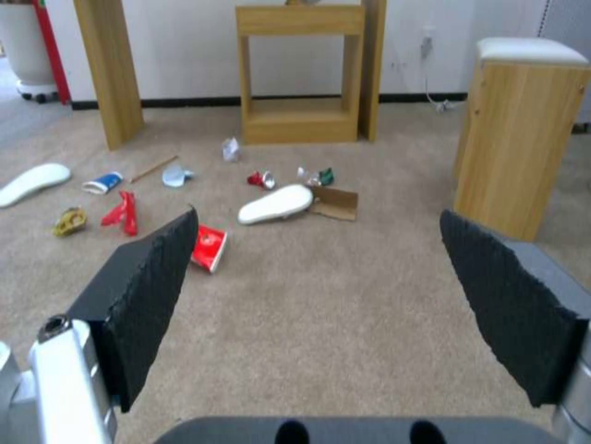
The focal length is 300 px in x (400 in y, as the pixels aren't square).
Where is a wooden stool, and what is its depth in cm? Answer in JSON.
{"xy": [526, 94], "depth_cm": 78.2}
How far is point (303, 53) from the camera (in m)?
1.952
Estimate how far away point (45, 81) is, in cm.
211.9
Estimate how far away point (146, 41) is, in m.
1.887
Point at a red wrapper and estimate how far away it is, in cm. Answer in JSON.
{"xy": [210, 244], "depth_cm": 84.4}
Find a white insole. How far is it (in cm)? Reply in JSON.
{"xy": [290, 199], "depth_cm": 99.9}
